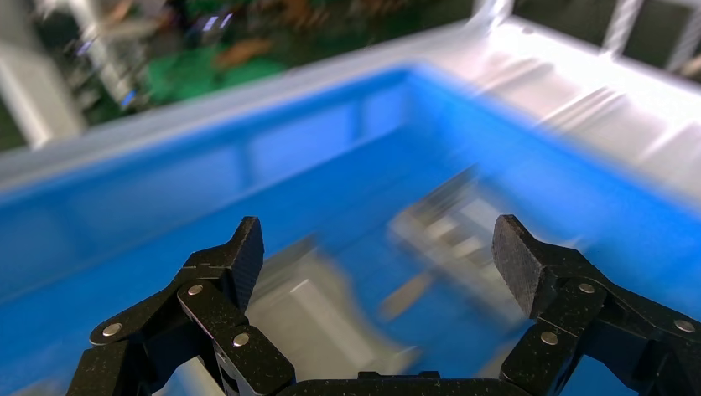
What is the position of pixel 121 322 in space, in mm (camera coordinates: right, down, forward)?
(-60, 33, 94)

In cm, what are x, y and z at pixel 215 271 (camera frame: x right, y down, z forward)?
(-4.3, 2.4, 11.7)

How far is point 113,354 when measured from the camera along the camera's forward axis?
0.084m

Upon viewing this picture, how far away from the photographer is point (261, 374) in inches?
3.04

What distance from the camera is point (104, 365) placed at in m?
0.081

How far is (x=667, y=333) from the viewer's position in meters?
0.089

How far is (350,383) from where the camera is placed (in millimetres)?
72

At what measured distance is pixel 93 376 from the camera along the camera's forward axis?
0.079 metres

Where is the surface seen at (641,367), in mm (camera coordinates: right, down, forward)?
(78, 45, 96)

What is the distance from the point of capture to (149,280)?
0.299 metres

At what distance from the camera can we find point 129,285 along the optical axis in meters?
0.294

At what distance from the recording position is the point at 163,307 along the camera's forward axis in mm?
102
